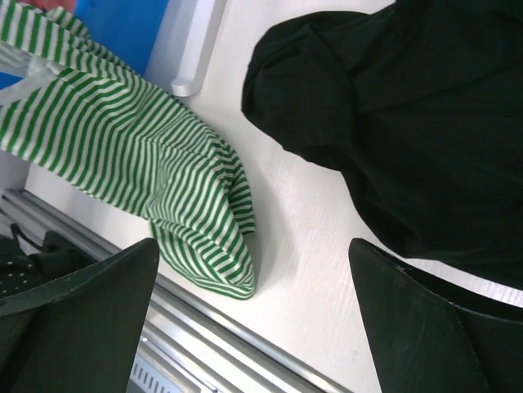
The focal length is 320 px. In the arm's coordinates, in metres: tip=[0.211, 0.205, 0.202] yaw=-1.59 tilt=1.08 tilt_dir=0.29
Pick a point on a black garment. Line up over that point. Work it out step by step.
Black garment: pixel (400, 97)
Where the gripper would land: (350, 241)
Gap right in the image ≈ 0.056 m
Gap up in the image ≈ 0.121 m
Image right, in the arm's axes = (cos(yaw), sin(yaw)) = (cos(-1.59), sin(-1.59)) = (-0.019, -1.000)
Image up, in the arm's axes = (-sin(yaw), cos(yaw)) = (1.000, -0.019)
Move = gap right * image right + gap up * image up = 0.056 * (-0.019, -1.000) + 0.121 * (1.000, -0.019) = (0.120, -0.058) m
Target = tip + move = (0.211, 0.205) + (0.120, -0.058) = (0.331, 0.147) m
Distance to move = sqrt(0.120^2 + (-0.058)^2) = 0.133 m
Lined up to begin with (within 0.02 m)? 0.133 >= 0.02, so no
